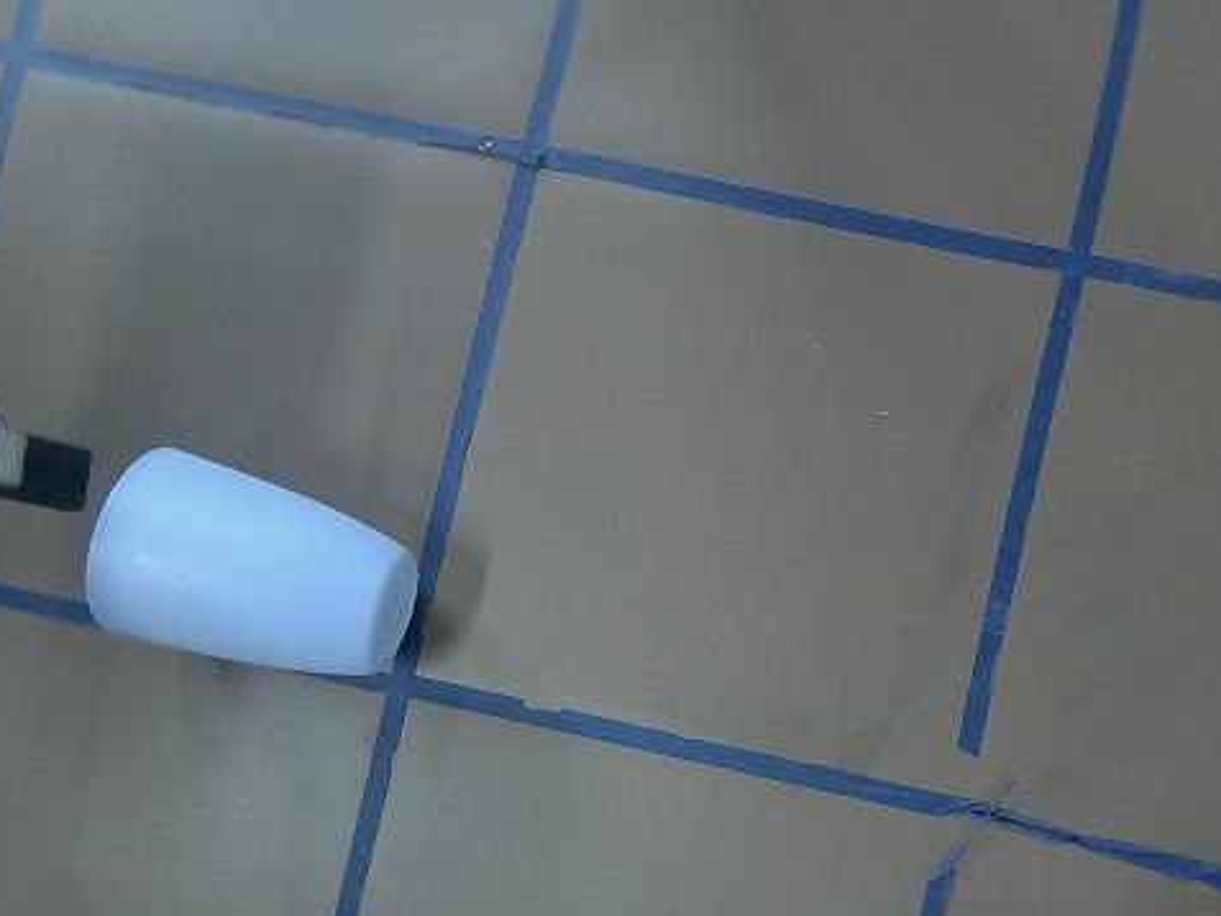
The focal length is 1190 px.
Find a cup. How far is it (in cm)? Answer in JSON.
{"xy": [216, 561], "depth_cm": 45.0}
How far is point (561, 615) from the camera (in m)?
0.515
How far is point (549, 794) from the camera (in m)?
0.512
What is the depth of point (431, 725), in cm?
51.6
